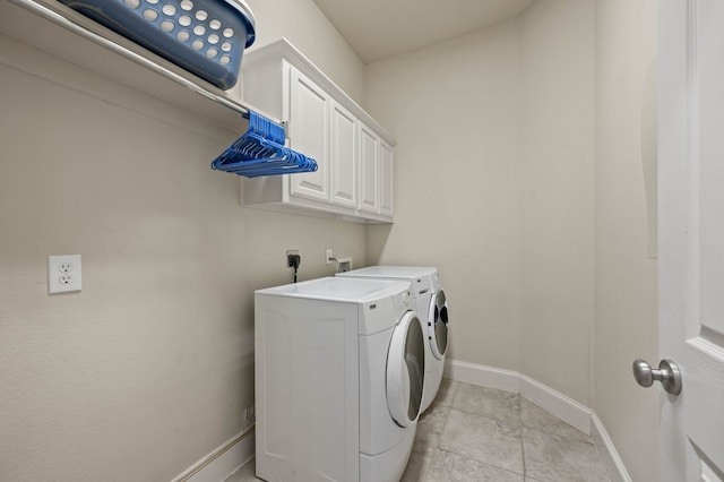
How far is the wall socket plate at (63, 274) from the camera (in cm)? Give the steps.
Endpoints: (64, 255), (64, 293)
Physical size ≈ 12.7 cm
Size in pixels = 293 - 255 = 38 px
Focal length ≈ 290 px
Depth = focal length * physical size / size in pixels = 290 * 12.7 / 38 = 96.9 cm
